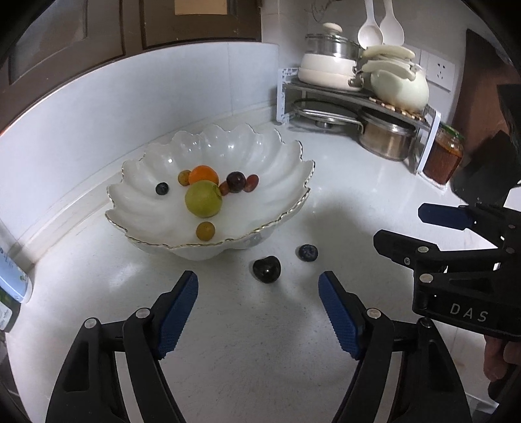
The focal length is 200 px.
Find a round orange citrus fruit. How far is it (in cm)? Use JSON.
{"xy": [203, 172], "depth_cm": 27.2}
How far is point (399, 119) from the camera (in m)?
0.336
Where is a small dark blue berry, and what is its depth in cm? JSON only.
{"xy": [308, 253], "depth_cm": 21.7}
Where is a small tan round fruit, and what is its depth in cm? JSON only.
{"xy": [205, 231], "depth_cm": 22.6}
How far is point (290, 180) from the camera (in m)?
0.272
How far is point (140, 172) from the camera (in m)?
0.280
